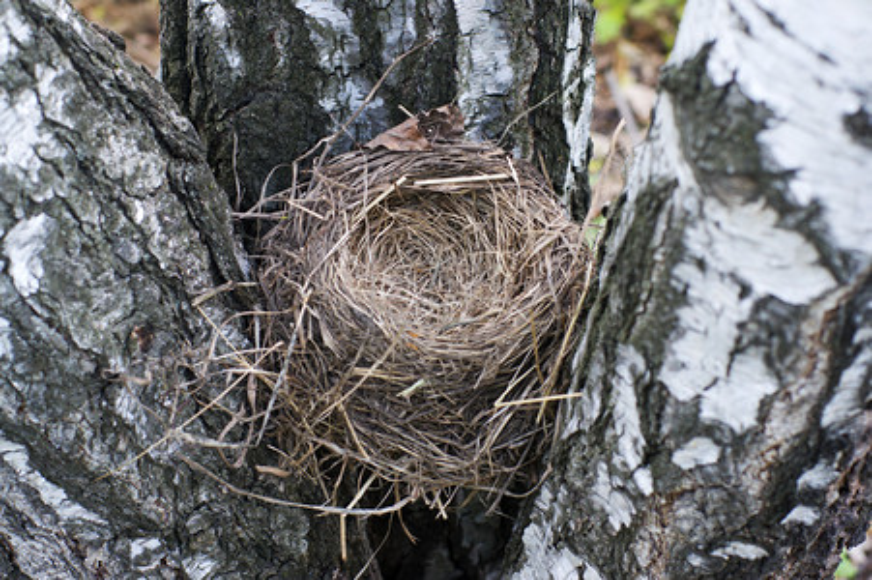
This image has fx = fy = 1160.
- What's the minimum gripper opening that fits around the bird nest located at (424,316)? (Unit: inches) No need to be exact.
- That'd be about 5in.
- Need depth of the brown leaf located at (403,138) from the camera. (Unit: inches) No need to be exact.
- The brown leaf located at (403,138) sits about 19in away.
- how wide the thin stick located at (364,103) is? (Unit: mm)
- Approximately 2mm.
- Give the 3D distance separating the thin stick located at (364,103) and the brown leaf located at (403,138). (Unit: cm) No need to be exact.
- roughly 2cm
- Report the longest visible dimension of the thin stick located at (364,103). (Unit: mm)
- My estimate is 70mm.
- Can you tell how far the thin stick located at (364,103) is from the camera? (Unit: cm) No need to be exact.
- Estimated at 47cm.
